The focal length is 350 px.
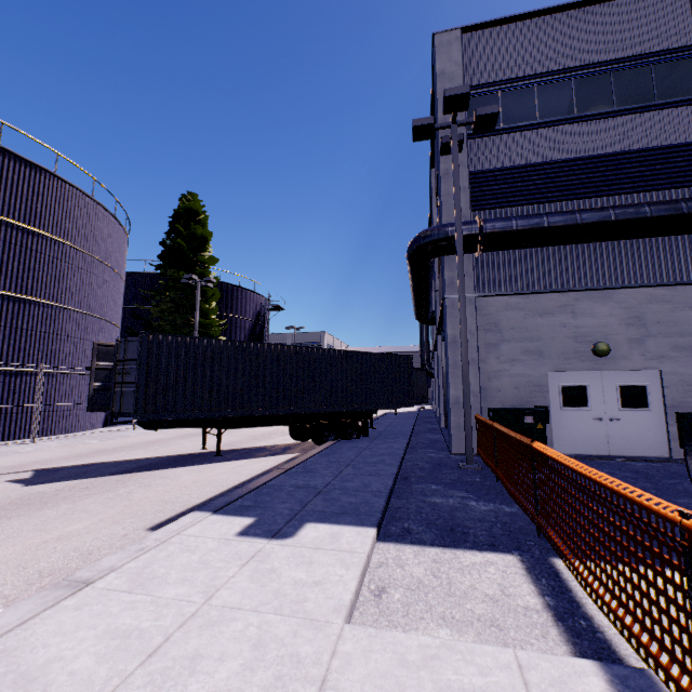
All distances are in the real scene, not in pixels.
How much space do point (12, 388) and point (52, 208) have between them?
332 inches

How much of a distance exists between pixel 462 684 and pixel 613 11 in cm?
1842

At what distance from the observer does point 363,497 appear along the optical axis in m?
6.03

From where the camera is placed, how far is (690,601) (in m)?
1.96

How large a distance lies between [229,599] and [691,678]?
3241 mm

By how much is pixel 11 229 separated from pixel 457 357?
1891cm

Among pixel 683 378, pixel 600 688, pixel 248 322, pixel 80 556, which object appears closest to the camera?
pixel 600 688

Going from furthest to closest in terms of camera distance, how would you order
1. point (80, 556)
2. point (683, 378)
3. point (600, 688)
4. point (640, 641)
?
point (683, 378) > point (80, 556) > point (640, 641) > point (600, 688)

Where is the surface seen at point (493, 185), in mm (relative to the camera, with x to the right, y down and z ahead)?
(5045, -5489, 11828)

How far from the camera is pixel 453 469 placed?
28.9 ft

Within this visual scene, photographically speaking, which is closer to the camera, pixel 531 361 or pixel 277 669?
pixel 277 669

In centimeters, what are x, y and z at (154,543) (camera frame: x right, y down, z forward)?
(-232, 239, 418)

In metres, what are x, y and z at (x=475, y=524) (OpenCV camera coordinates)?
(1.93, 2.67, 5.17)

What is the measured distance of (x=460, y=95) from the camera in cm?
925

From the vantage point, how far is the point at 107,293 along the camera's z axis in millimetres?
19703

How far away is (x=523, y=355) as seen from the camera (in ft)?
35.9

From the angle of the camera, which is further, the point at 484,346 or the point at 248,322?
the point at 248,322

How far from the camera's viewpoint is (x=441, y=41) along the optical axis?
12.7 m

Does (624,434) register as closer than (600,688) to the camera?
No

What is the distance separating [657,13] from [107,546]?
20.3 m

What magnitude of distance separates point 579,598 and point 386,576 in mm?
1851

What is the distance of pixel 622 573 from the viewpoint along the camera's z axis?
269cm

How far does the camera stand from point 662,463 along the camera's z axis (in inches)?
375
